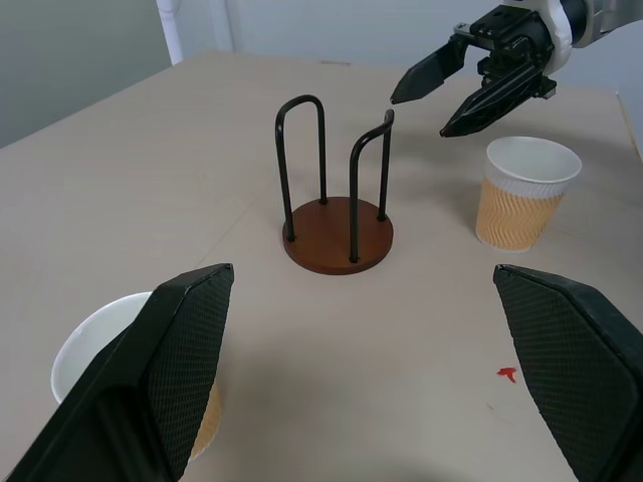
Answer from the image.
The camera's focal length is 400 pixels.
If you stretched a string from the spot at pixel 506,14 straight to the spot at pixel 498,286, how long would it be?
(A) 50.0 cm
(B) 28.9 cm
(B) 28.9 cm
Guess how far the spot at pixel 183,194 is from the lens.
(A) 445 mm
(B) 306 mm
(A) 445 mm
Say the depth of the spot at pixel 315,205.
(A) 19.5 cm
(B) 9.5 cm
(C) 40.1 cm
(C) 40.1 cm
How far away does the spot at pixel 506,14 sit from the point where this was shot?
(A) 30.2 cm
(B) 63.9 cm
(A) 30.2 cm
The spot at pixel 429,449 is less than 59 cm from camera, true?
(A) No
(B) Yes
(B) Yes
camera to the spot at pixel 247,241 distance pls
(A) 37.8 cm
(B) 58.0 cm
(A) 37.8 cm
